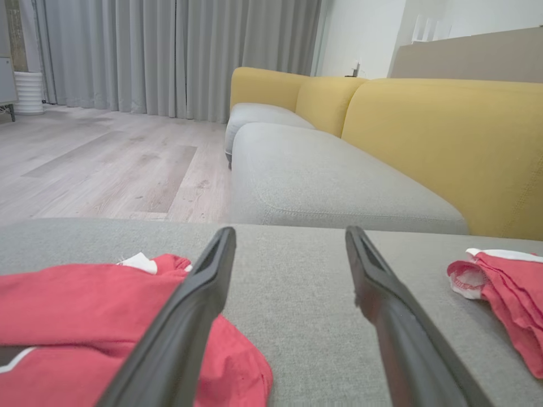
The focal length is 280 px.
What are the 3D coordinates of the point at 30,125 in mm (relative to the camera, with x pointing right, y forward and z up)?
(-1908, 2266, 621)

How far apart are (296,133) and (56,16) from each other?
10.845ft

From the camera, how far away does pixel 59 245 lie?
1.046 feet

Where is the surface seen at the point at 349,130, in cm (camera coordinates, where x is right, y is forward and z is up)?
(43.1, 150.0, 40.1)

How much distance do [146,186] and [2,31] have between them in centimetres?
237.3

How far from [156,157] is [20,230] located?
1642mm

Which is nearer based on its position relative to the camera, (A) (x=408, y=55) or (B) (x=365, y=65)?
(A) (x=408, y=55)

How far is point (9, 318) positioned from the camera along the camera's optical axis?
139 millimetres

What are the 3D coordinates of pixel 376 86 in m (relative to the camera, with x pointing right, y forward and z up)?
(0.510, 1.314, 0.564)

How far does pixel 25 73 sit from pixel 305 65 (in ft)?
9.145

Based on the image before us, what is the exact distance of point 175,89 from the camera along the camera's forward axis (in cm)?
337.3

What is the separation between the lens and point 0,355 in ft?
0.413

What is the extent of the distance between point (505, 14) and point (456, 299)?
65.23 inches

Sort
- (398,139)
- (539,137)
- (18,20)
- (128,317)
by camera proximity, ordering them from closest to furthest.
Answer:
(128,317)
(539,137)
(398,139)
(18,20)

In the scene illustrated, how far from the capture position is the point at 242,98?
2865mm

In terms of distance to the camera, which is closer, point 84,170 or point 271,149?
point 271,149

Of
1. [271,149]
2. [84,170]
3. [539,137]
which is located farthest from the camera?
[84,170]

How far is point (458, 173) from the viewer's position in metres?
0.744

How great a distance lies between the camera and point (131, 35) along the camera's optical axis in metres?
3.089

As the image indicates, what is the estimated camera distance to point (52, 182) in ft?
4.398

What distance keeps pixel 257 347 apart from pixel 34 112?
336.8 cm

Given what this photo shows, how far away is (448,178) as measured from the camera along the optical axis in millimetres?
777

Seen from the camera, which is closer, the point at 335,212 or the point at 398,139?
the point at 335,212
